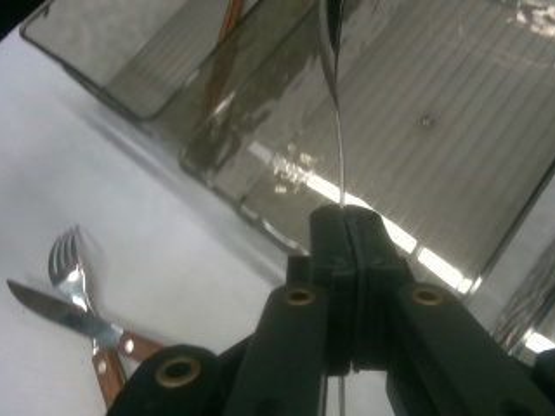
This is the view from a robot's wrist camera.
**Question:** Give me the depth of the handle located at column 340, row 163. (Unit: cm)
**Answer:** I'd estimate 25.6 cm.

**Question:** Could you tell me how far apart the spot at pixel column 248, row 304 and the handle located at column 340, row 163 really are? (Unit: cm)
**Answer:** Somewhere around 11.1 cm.

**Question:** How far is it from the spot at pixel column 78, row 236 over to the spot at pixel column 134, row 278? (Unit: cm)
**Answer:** Somewhere around 6.2 cm.

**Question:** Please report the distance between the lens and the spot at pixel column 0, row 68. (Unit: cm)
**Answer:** Around 39.8 cm.

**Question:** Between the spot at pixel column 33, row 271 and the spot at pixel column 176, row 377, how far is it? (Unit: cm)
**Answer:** The distance is about 29.4 cm.

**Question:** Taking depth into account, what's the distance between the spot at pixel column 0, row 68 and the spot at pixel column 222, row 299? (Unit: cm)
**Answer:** I'd say 34.6 cm.

